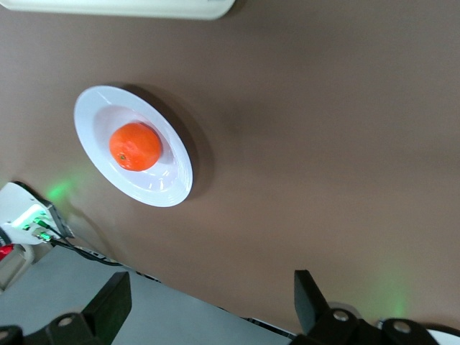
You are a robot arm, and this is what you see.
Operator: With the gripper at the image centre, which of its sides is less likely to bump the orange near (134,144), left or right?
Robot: Right.
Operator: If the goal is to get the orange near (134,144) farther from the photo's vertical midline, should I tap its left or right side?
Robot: Right.
